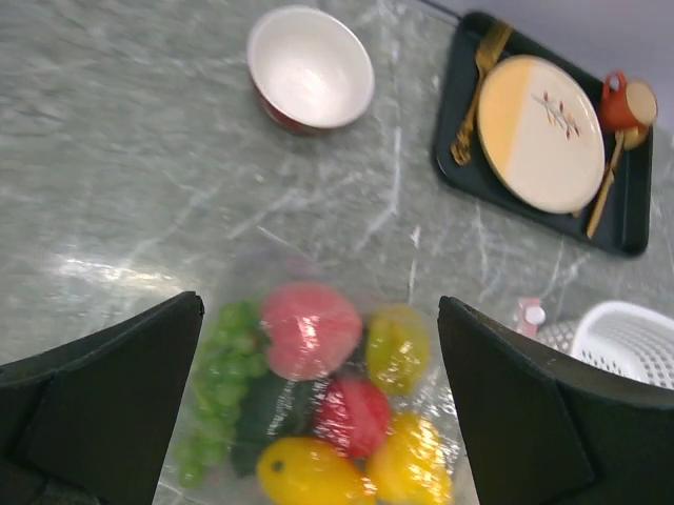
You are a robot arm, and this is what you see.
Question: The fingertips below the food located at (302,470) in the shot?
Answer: No.

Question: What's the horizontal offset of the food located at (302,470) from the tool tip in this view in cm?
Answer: Probably 1.6 cm to the left.

